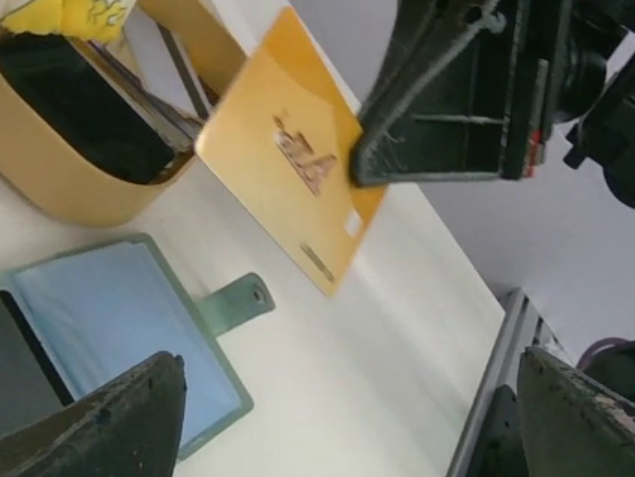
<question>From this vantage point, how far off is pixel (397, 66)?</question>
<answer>24.4 centimeters</answer>
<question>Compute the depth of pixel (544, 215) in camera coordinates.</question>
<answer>69.6 centimeters</answer>
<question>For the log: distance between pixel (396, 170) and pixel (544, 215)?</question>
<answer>51.2 centimeters</answer>
